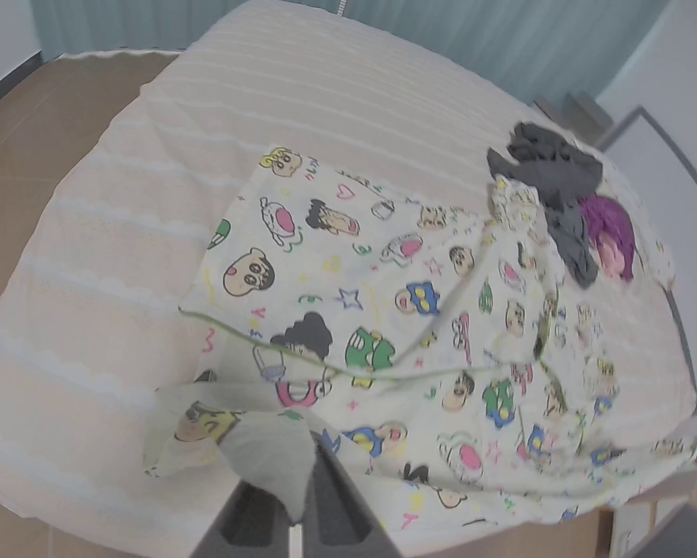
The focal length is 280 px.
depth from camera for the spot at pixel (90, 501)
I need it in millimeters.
108mm
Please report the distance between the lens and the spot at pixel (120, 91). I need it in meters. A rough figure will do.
0.87m
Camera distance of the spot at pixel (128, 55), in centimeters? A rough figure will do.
103cm
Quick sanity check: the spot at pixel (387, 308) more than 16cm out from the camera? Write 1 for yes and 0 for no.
1
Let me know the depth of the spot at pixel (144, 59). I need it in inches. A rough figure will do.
41in
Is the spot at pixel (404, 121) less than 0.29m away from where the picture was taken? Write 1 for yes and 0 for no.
0
